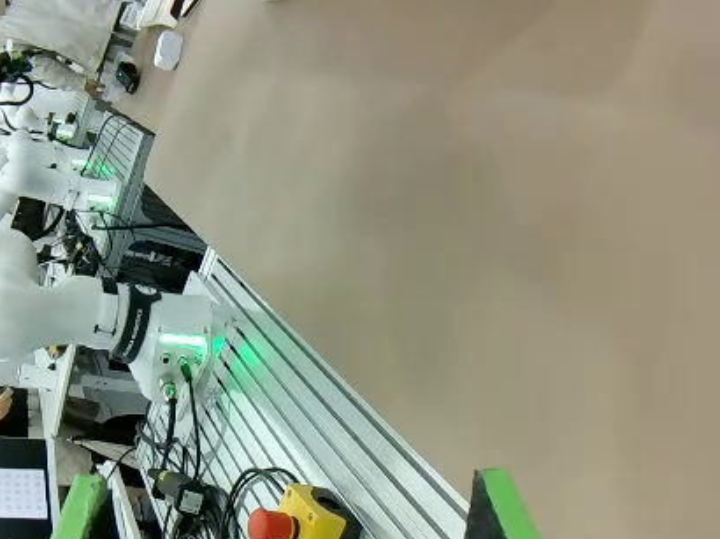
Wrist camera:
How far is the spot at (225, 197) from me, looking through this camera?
Roughly 29.0in

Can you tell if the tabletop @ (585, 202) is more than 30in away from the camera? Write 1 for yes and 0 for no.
0

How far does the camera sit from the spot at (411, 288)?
Roughly 16.8in

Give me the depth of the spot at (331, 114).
Roughly 22.8in

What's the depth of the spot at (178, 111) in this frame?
Roughly 40.0in

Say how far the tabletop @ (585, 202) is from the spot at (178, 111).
Roughly 33.2in

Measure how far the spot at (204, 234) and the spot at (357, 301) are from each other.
Roughly 14.0in

